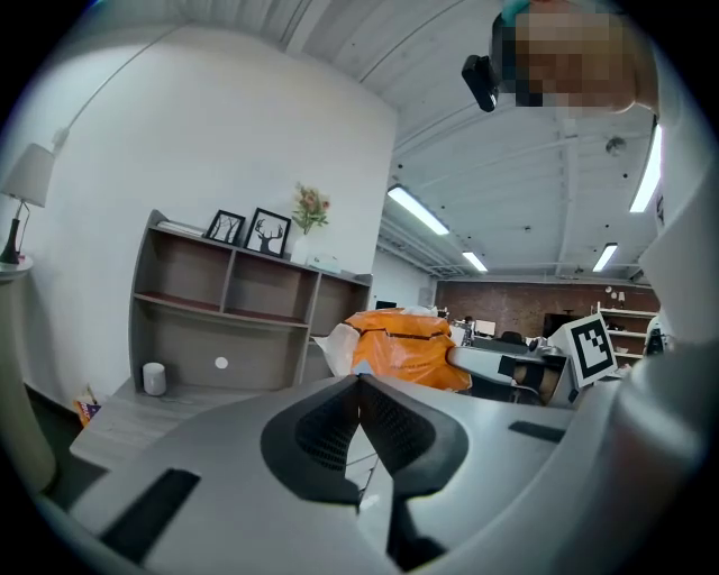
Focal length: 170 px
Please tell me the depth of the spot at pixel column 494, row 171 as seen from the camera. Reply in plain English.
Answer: The spot at pixel column 494, row 171 sits 1.45 m from the camera.
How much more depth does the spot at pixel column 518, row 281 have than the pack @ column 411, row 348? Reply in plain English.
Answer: Along the optical axis, the spot at pixel column 518, row 281 is offset behind the pack @ column 411, row 348 by 3.39 m.
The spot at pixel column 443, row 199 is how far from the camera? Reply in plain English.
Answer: In camera coordinates, the spot at pixel column 443, row 199 has a depth of 2.27 m.
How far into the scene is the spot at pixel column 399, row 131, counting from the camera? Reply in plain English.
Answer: The distance from the camera to the spot at pixel column 399, row 131 is 1.37 m.
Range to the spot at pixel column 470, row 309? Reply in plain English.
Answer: Relative to the camera, the spot at pixel column 470, row 309 sits at a depth of 4.43 m.
